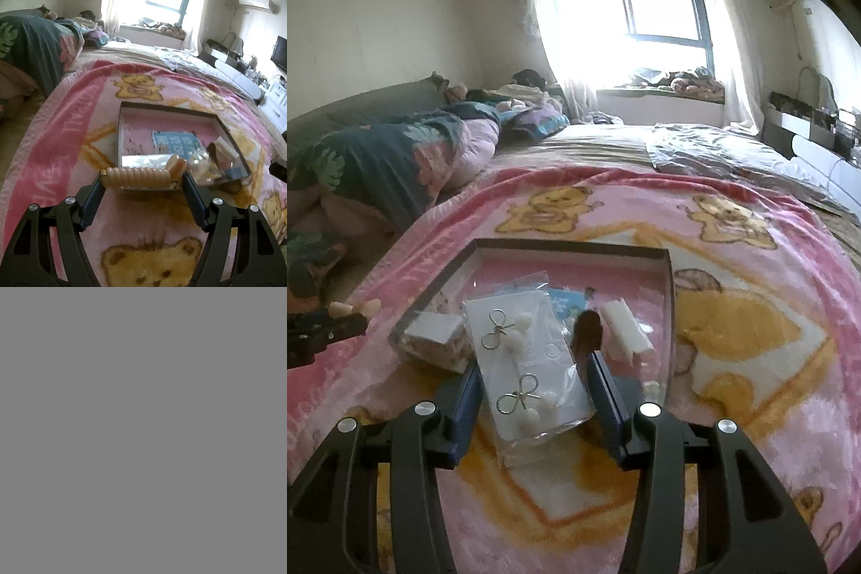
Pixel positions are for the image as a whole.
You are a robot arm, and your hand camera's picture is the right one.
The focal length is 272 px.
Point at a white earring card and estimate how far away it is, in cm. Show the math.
Position in the image: (527, 358)
Edge pixels: (482, 377), (569, 351)
Apparent size = √((569 - 482)² + (377 - 351)²) = 91 px
True size ≈ 3.8 cm
Distance from the camera = focal length × true size / apparent size = 272 × 3.8 / 91 = 11.4 cm
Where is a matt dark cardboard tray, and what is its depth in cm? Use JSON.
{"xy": [566, 247], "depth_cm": 38.3}
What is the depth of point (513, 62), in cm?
201.0
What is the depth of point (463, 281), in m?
0.405
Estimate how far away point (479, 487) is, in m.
0.178
